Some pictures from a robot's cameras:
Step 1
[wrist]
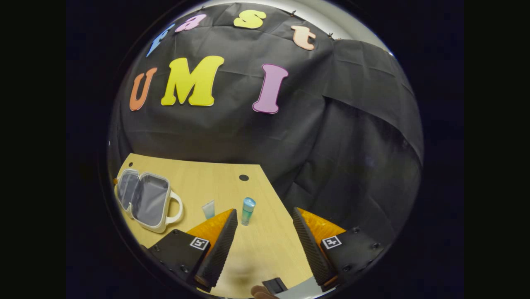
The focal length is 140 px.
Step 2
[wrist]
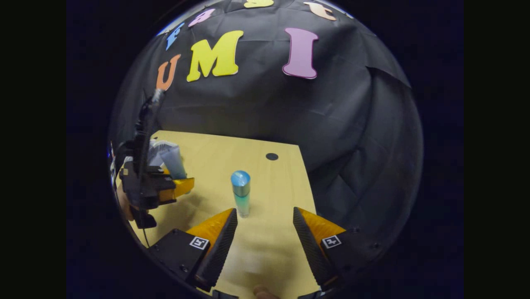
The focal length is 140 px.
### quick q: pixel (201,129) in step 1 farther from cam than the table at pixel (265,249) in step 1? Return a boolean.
true

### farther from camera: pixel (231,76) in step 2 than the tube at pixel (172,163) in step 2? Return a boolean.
true

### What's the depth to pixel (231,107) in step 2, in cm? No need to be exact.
65 cm

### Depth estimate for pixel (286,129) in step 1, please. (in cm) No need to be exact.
85 cm

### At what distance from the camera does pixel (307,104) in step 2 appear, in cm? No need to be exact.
60 cm

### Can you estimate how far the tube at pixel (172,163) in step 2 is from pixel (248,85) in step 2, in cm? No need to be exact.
57 cm

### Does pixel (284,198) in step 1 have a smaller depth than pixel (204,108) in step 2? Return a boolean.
false

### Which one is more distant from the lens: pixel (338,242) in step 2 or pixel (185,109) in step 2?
pixel (185,109) in step 2

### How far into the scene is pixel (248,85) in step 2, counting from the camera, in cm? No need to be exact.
57 cm

